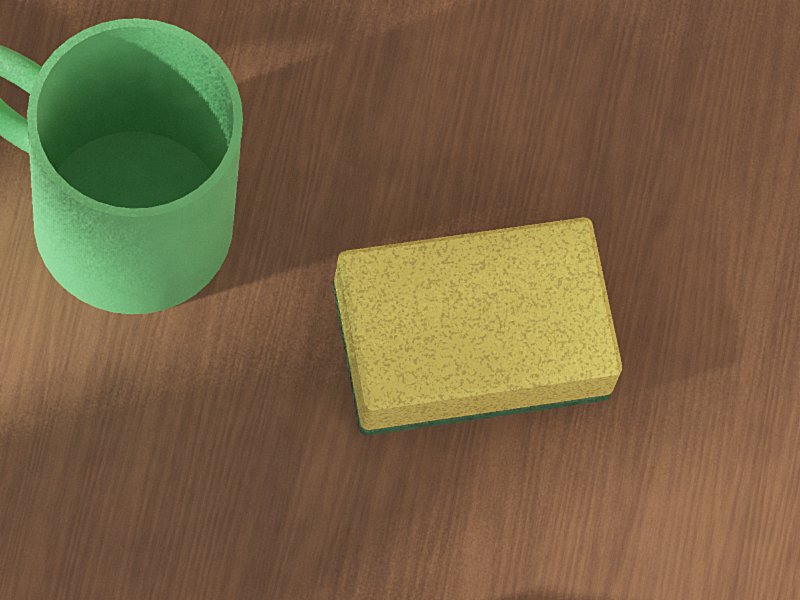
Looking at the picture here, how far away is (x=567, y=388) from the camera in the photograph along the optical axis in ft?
3.98

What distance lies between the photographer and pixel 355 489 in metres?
1.22

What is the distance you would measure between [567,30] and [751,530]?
0.661 ft

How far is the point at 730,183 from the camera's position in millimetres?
1269

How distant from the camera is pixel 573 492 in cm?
122.4

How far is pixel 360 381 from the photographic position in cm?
120.0

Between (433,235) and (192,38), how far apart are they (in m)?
0.14

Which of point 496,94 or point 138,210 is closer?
point 138,210

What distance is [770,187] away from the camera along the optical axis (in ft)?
4.16

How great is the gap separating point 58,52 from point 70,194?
0.05 m

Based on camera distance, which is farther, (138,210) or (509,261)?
(509,261)

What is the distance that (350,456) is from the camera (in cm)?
122.2

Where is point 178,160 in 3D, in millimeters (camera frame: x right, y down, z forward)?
(-80, -51, 1250)

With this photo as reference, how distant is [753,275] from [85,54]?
0.26m

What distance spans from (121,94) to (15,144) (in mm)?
43

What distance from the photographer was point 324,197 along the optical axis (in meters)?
1.25

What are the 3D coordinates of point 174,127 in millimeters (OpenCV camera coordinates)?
(-81, -62, 1241)

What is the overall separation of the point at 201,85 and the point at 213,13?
9.0 cm

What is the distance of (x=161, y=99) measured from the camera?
122.2cm

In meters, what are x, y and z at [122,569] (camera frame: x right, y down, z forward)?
(-0.097, 0.094, 1.202)
